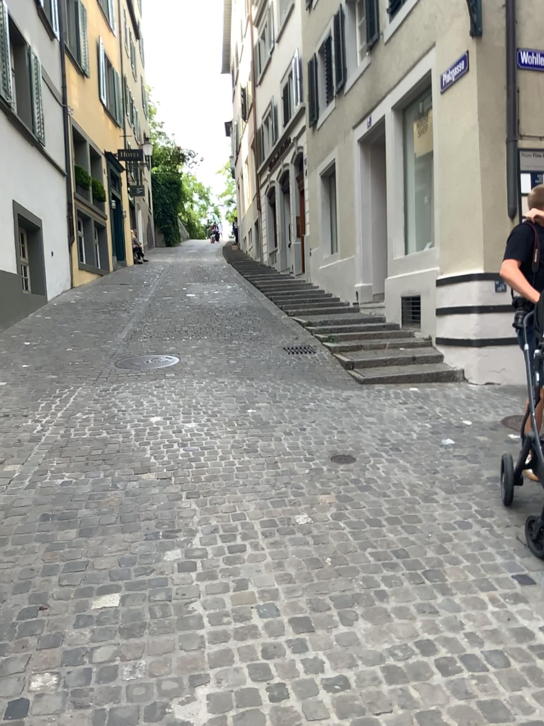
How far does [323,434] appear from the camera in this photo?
14.9 feet

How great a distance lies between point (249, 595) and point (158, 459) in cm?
168

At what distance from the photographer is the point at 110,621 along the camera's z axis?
2342 mm

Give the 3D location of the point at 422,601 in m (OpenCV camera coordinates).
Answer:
(0.62, 1.01, 2.47)

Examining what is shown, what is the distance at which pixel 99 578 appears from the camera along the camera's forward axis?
2635mm

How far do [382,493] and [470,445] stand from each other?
3.52 feet

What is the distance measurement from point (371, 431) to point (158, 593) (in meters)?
2.46

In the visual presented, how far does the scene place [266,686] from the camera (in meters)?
1.99

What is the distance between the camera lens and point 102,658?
84.1 inches

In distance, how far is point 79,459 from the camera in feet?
13.2

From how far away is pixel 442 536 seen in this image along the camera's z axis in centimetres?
300

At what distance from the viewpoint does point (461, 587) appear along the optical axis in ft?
8.45

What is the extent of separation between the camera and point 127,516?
3.23 metres

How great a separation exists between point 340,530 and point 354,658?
959 mm

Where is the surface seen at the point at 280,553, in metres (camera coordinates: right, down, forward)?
(0.05, 0.94, 2.86)

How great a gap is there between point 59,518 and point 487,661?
2.18 metres

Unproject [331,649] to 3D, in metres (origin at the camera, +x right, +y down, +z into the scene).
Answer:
(0.22, 1.06, 2.18)
